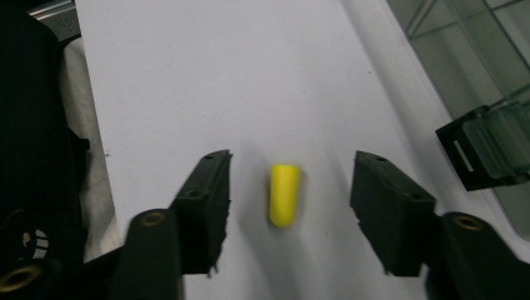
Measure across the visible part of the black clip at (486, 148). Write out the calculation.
True size ≈ 2.8 cm
Edges: (481, 106), (491, 186)
Size in pixels = √((491 - 481)² + (186 - 106)²) = 81 px
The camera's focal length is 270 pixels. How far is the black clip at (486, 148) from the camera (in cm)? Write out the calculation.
Depth = focal length × true size / size in pixels = 270 × 2.8 / 81 = 9.3 cm
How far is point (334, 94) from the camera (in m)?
0.126
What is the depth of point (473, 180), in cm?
10.0
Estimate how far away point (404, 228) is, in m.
0.061
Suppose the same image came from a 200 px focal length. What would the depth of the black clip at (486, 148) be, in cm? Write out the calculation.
Depth = focal length × true size / size in pixels = 200 × 2.8 / 81 = 6.9 cm
